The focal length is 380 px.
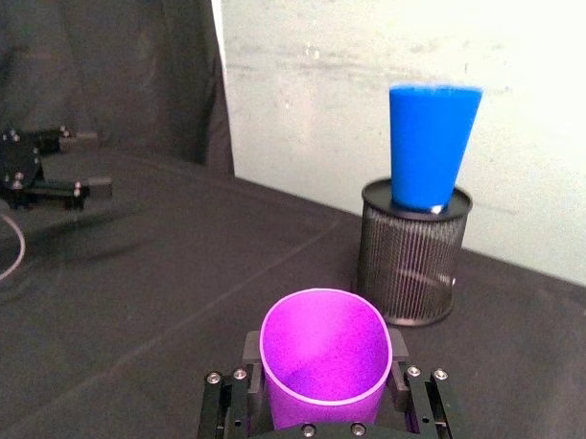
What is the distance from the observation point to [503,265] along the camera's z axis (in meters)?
0.390

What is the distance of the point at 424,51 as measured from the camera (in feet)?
2.115

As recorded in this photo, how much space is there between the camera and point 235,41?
946mm

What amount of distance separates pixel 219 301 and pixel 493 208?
53.1 cm

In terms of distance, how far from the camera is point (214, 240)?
442mm

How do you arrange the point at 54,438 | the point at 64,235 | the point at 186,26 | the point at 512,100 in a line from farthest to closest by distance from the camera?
1. the point at 186,26
2. the point at 512,100
3. the point at 64,235
4. the point at 54,438

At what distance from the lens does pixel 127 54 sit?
31.63 inches

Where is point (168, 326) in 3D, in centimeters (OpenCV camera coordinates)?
(-10.1, 8.7, 30.6)

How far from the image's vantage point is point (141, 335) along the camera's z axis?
0.971 ft

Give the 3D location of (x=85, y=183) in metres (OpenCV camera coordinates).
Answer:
(-0.184, -0.032, 0.335)

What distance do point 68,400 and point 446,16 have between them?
69.4 cm

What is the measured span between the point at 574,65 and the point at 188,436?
0.636m

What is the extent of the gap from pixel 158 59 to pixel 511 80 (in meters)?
0.718

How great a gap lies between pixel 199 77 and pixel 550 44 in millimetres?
745

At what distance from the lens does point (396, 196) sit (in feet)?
0.951

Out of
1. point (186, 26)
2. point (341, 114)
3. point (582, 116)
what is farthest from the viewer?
point (186, 26)

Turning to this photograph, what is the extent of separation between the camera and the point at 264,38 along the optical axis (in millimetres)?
880

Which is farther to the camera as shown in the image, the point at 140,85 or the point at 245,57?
the point at 245,57

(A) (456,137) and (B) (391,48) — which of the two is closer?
(A) (456,137)

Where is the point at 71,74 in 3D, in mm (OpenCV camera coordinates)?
(-433, -284, 738)

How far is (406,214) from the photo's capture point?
10.59 inches

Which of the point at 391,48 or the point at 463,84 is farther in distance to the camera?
the point at 391,48

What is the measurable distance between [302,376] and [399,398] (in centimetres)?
5.3
